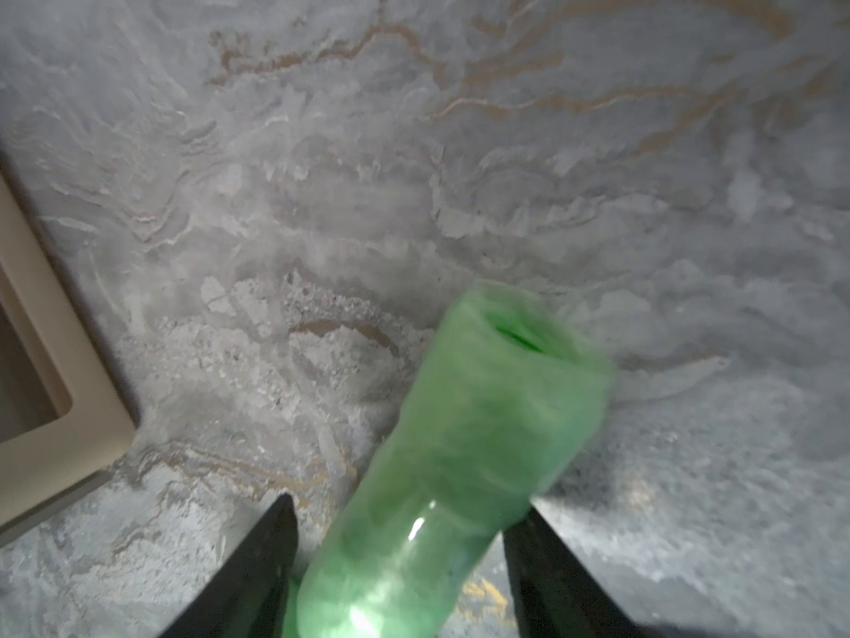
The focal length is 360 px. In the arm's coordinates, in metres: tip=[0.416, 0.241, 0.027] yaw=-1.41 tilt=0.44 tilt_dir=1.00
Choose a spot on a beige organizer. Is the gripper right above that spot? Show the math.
Beige organizer: at (20, 419)
Where the gripper would land: (405, 515)
Gap right in the picture ≈ -0.128 m
Gap up in the picture ≈ 0.013 m
Picture right, in the arm's axes = (cos(yaw), sin(yaw)) = (cos(-1.41), sin(-1.41)) = (0.160, -0.987)
Picture up, in the arm's axes = (-sin(yaw), cos(yaw)) = (0.987, 0.160)
Move = gap right * picture right + gap up * picture up = -0.128 * (0.160, -0.987) + 0.013 * (0.987, 0.160) = (-0.008, 0.128) m
Target = tip + move = (0.416, 0.241) + (-0.008, 0.128) = (0.408, 0.369) m
Length of the move = sqrt((-0.008)^2 + 0.128^2) = 0.128 m
Lined up (within 0.02 m)? 0.128 >= 0.02, so no
